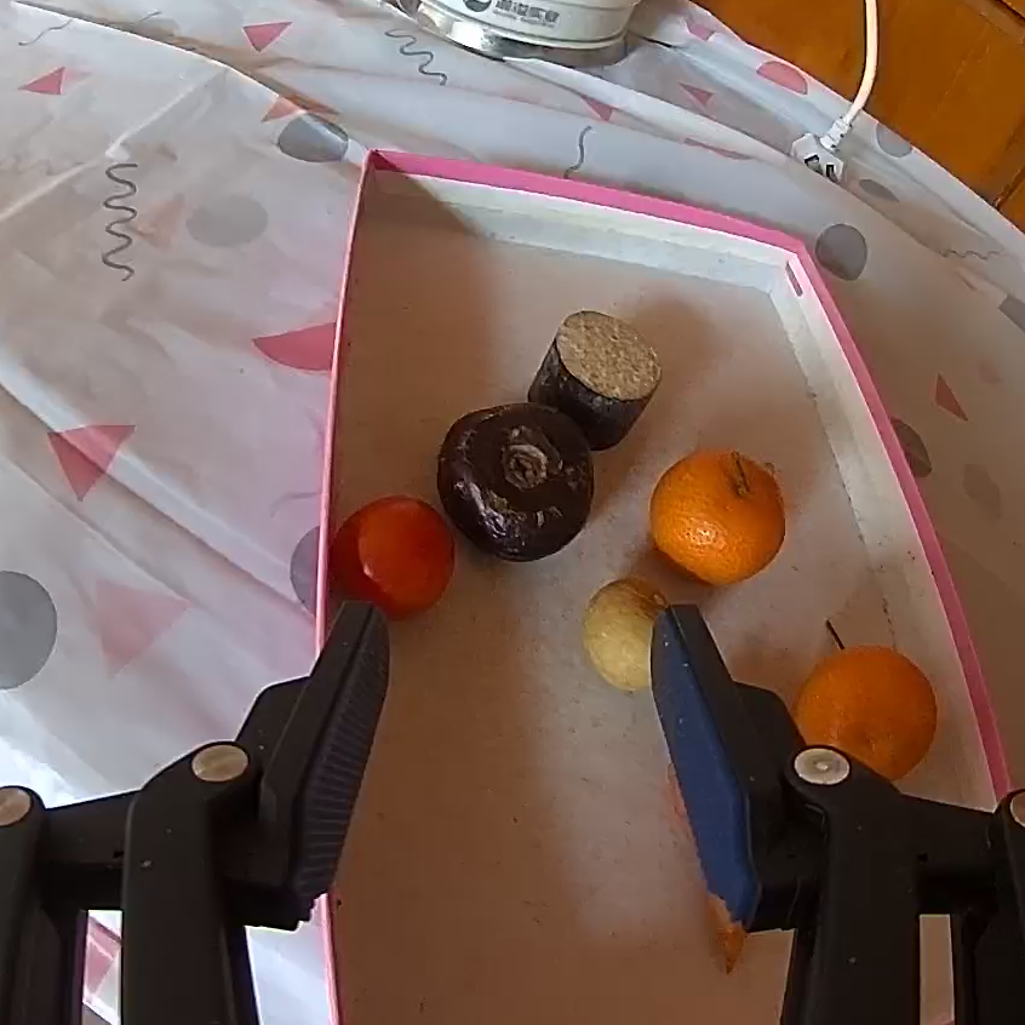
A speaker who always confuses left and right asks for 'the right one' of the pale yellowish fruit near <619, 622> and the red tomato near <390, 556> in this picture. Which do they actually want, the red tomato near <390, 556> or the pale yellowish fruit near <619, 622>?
the red tomato
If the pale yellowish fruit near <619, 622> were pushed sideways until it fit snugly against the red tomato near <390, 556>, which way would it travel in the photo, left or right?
left
